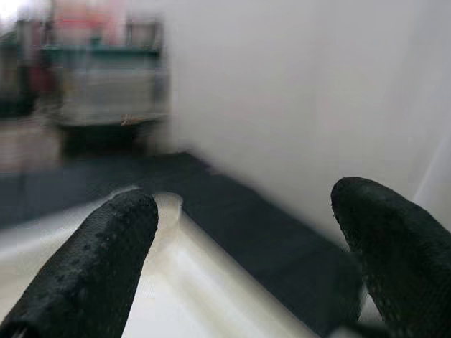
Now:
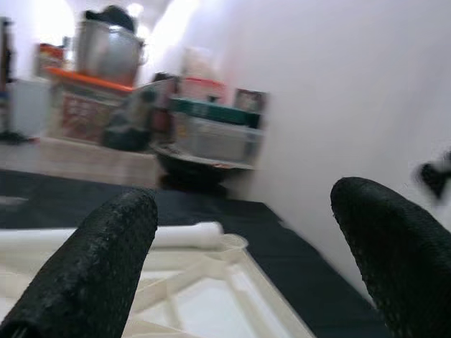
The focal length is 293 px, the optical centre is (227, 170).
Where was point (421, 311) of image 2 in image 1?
on the gripper
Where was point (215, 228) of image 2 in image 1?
hidden
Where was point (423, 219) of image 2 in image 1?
on the gripper
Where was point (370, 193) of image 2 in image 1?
on the gripper
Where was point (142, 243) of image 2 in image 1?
on the gripper
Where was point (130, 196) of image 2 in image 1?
on the gripper
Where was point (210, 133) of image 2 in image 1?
[103, 85]
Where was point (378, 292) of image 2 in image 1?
on the gripper
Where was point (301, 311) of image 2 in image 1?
[248, 270]
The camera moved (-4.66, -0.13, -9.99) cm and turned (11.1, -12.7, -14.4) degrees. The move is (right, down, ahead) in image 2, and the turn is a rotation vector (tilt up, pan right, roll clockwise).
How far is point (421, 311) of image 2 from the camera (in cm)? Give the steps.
Match in image 1: it moves with the camera, so can't triangulate
Estimated depth ≈ 6.2 cm
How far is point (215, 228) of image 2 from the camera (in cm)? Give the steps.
Match in image 1: hidden, so can't triangulate
Estimated depth ≈ 51.2 cm
